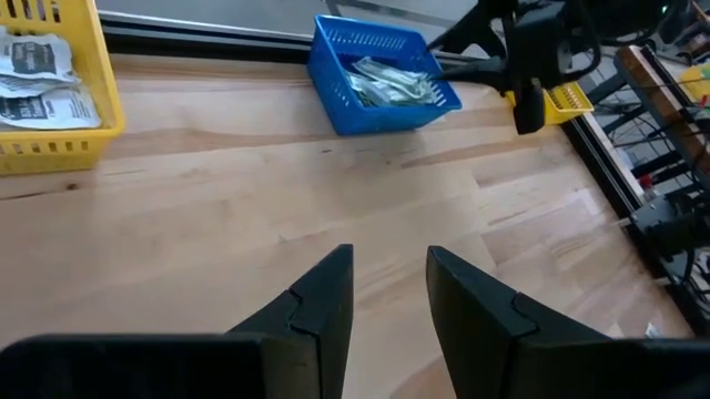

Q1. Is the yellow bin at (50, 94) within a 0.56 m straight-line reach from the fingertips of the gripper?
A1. yes

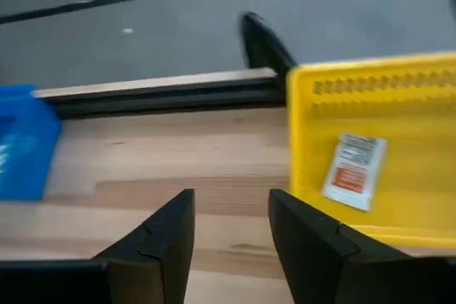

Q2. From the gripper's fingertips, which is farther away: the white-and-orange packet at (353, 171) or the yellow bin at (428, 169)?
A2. the yellow bin

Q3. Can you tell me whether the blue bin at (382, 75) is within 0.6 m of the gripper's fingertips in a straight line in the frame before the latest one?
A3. yes

